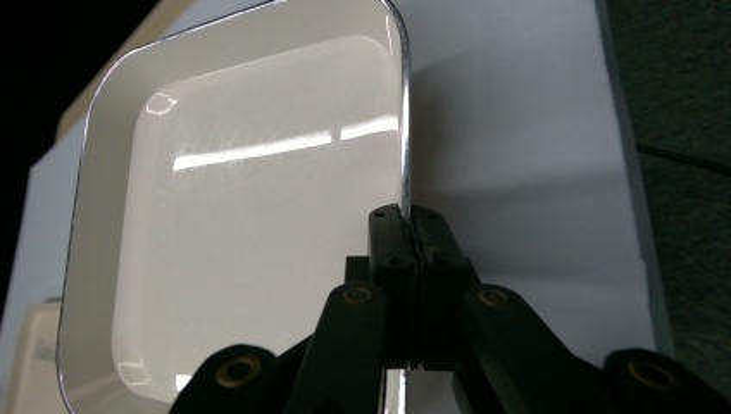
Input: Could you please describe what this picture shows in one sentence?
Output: A black robotic gripper is closed at the rim of a shiny, cream-white rectangular tray with rounded corners, which sits on a pale surface.
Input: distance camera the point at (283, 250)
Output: 16.8 centimeters
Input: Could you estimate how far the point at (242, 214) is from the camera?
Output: 18.5 centimeters
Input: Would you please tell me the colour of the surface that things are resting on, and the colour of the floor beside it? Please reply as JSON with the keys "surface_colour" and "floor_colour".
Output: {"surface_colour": "pale grey-white", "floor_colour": "dark green-grey"}
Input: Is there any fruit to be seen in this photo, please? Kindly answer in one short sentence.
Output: No, there is no fruit in view.
